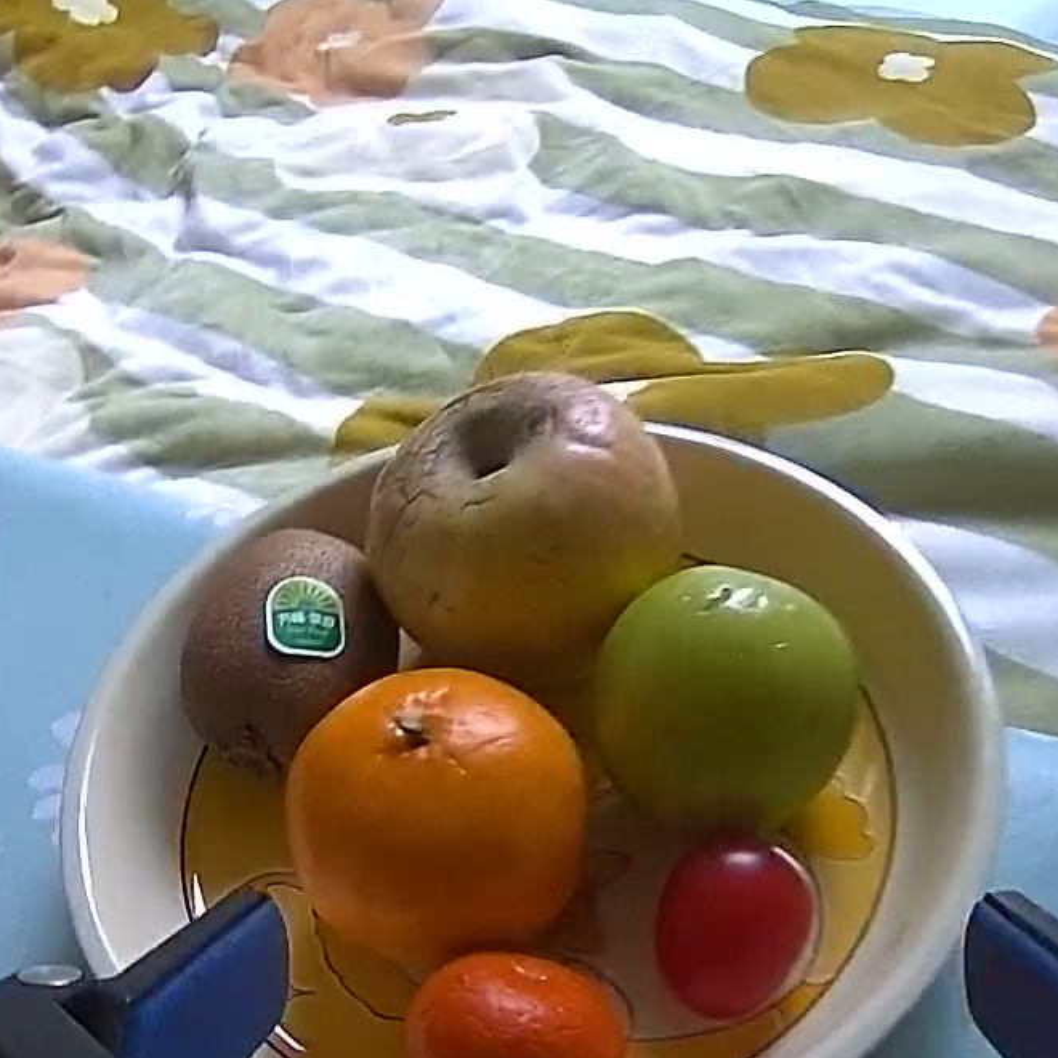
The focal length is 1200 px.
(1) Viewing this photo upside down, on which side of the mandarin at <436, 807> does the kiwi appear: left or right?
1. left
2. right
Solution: 2
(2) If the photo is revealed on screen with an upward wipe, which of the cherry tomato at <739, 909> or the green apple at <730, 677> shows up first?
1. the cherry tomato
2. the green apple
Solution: 1
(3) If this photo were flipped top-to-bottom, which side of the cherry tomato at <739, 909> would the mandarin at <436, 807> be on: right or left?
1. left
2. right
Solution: 1
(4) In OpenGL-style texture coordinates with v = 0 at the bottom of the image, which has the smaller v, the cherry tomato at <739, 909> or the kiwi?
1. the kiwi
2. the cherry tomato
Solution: 2
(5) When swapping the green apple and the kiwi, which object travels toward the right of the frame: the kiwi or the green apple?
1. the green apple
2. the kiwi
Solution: 2
